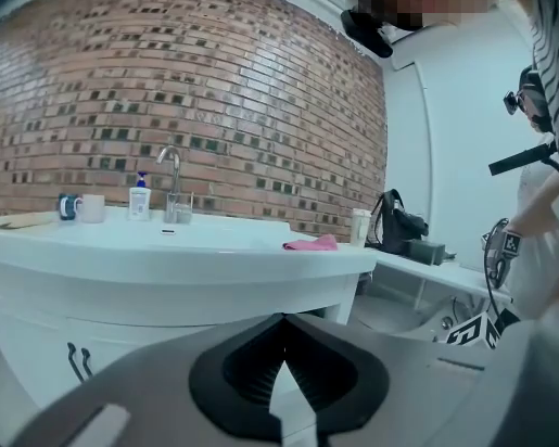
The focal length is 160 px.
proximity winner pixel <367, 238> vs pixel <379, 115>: Pixel <367, 238>
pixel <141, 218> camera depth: 479mm
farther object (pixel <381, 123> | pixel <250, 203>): Pixel <381, 123>
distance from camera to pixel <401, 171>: 1075mm
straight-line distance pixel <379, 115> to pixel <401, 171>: 517mm
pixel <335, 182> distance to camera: 954mm
